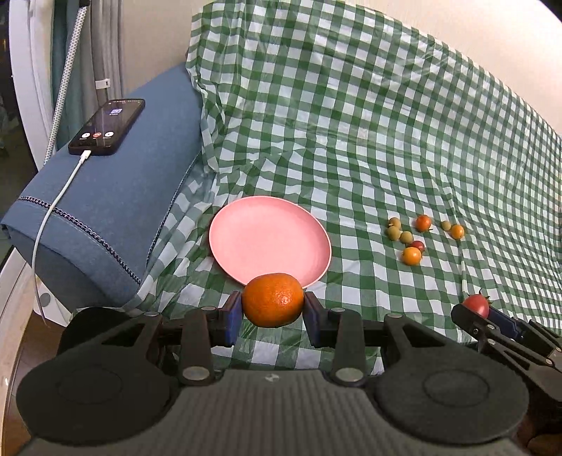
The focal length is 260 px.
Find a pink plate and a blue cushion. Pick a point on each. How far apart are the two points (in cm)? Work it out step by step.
Pink plate: pixel (256, 235), depth: about 43.8 cm
Blue cushion: pixel (96, 242), depth: about 22.1 cm
Difference across the image: about 15.1 cm
Depth difference = 43.8 - 22.1 = 21.7 cm
Total distance = sqrt(difference across the image^2 + depth difference^2) = sqrt(15.1^2 + 21.7^2) = 26.4 cm
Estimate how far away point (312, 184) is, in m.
0.563
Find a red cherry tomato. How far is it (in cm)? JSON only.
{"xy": [477, 303], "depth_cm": 17.0}
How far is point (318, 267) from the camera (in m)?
0.407
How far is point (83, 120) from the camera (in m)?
0.620
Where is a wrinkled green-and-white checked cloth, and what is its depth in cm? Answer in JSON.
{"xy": [336, 109], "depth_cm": 66.0}
